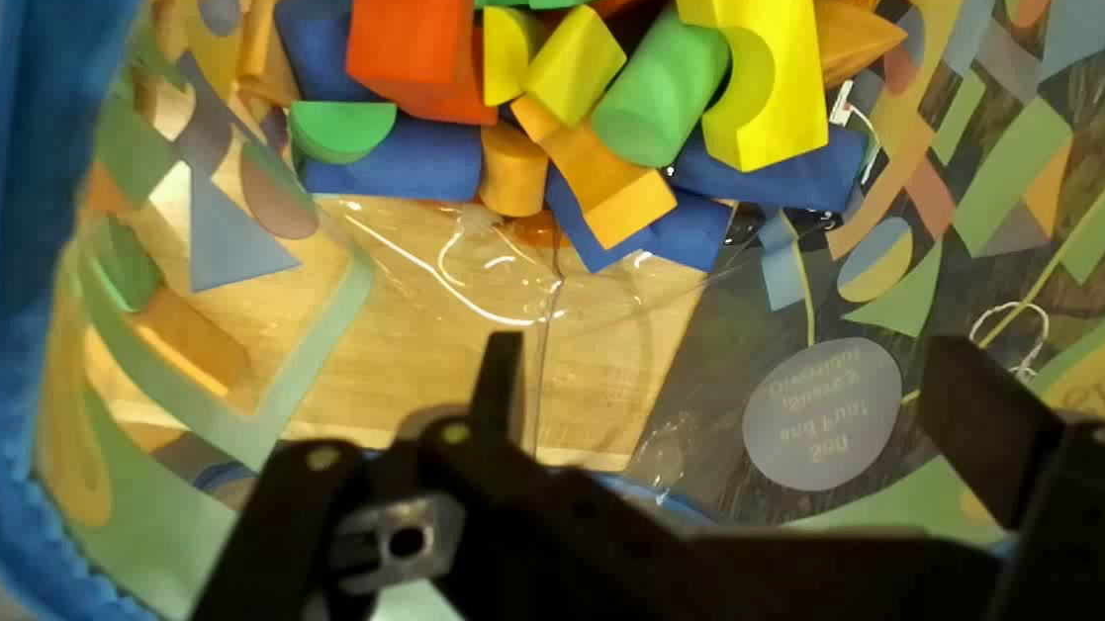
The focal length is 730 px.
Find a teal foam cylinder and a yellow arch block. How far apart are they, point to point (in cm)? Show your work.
Teal foam cylinder: pixel (646, 116), depth ≈ 29.0 cm
Yellow arch block: pixel (514, 35), depth ≈ 27.8 cm
Gap in the image plane ≈ 5.9 cm
Depth gap = 29.0 − 27.8 = 1.2 cm
Straight-line distance = √(gap in the image plane² + depth gap²) = √(5.9² + 1.2²) = 6.0 cm
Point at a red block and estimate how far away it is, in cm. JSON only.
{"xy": [414, 56], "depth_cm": 24.4}
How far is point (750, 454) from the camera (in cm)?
26.0
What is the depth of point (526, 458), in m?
0.109
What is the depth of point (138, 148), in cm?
20.0
